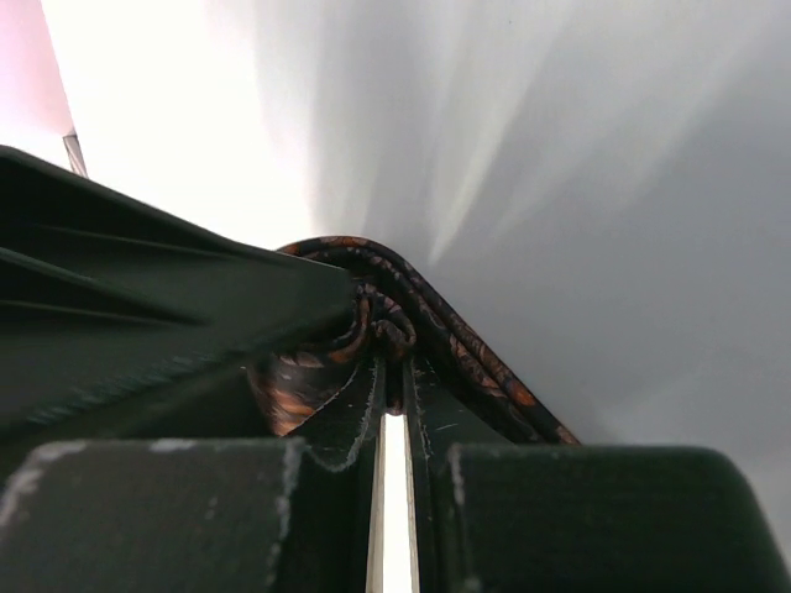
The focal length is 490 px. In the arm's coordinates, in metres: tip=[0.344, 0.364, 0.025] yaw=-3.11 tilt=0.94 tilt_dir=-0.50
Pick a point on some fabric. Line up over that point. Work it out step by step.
Fabric: pixel (399, 320)
Spot straight below the gripper: (397, 354)
Gap right in the image ≈ 0.005 m
Gap up in the image ≈ 0.015 m
Image right, in the arm's axes = (cos(yaw), sin(yaw)) = (cos(-3.11), sin(-3.11)) = (-1.000, -0.032)
Image up, in the arm's axes = (-sin(yaw), cos(yaw)) = (0.032, -1.000)
Move = gap right × image right + gap up × image up = 0.005 × (-1.000, -0.032) + 0.015 × (0.032, -1.000) = (-0.005, -0.015) m
Goal = tip + move = (0.344, 0.364) + (-0.005, -0.015) = (0.339, 0.349) m
Length of the move = √((-0.005)² + (-0.015)²) = 0.016 m
Lined up before moving (within 0.02 m)? 0.016 < 0.02, so yes
